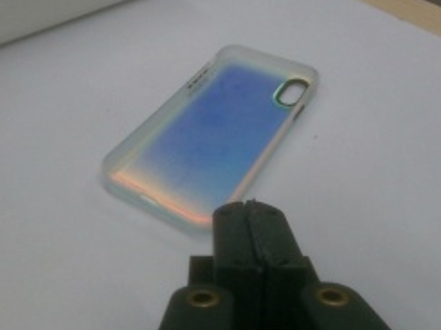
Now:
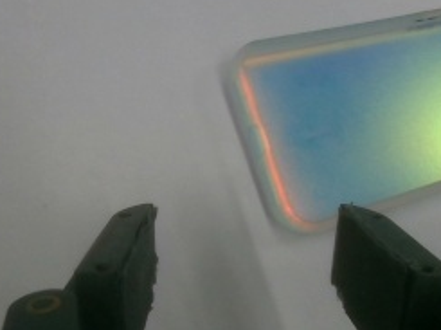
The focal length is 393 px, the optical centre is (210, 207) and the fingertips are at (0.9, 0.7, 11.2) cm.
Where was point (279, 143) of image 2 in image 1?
[164, 193]
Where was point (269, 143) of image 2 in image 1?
[157, 197]
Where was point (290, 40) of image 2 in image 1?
[133, 141]
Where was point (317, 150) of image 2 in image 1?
[190, 181]
